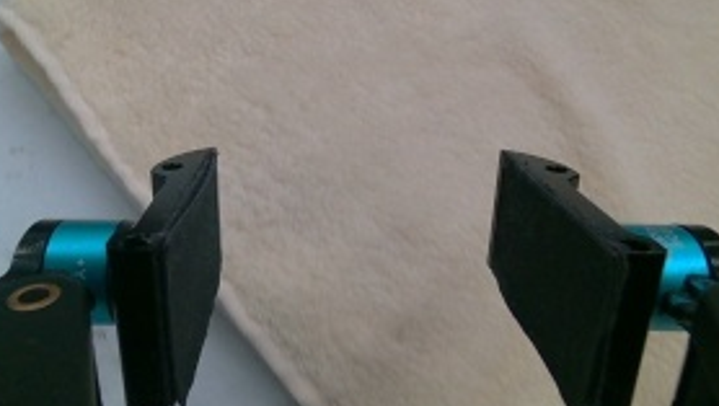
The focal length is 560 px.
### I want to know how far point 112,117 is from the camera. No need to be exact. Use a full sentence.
Seen from the camera, point 112,117 lies at a depth of 17 centimetres.

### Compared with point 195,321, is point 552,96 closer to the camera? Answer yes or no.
no

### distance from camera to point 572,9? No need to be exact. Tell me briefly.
The depth at point 572,9 is 23 centimetres.

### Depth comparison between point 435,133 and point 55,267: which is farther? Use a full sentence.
Of point 435,133 and point 55,267, the camera is farther from point 435,133.

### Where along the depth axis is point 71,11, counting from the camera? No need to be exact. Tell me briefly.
The range from the camera to point 71,11 is 18 centimetres.

